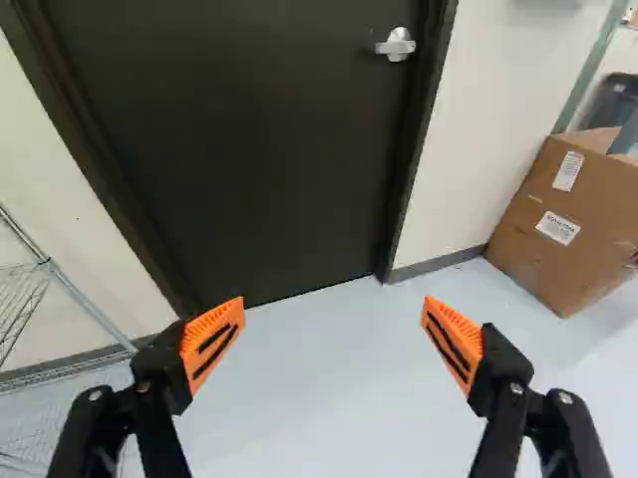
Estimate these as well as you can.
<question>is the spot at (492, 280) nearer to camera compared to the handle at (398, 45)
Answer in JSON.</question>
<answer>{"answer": false}</answer>
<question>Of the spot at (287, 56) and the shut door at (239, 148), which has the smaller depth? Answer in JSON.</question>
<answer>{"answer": "spot at (287, 56)"}</answer>
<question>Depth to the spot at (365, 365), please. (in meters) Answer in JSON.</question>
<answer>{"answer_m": 0.938}</answer>
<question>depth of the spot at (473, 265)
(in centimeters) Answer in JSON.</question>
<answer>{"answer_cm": 140.6}</answer>
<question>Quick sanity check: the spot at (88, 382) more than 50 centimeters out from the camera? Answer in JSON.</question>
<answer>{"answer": true}</answer>
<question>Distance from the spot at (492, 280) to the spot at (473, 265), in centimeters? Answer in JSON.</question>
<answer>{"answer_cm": 13.1}</answer>
